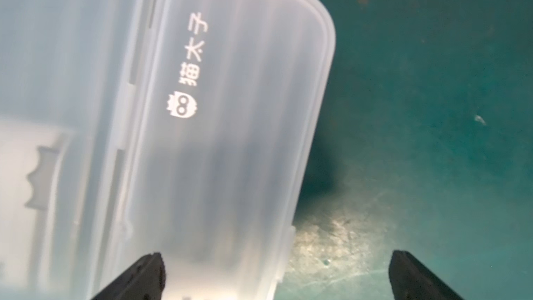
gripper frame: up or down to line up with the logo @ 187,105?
Up
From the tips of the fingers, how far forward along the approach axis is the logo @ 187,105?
About 2.8 cm
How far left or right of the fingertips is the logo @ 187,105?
3.9 cm to the left
